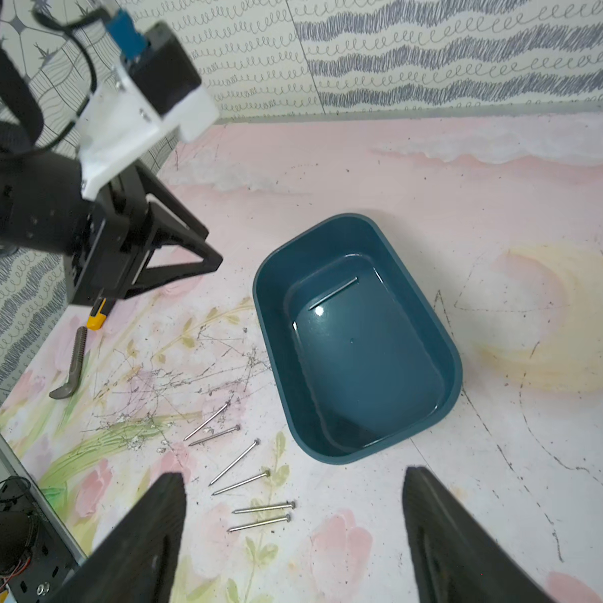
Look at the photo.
(1) In this picture, the teal storage box at (x=272, y=312) is left of the gripper or right?
Solution: left
(2) Would moving the gripper 100 millimeters in its pointing direction leave it still before the teal storage box at (x=272, y=312)? Yes or no?
Solution: yes
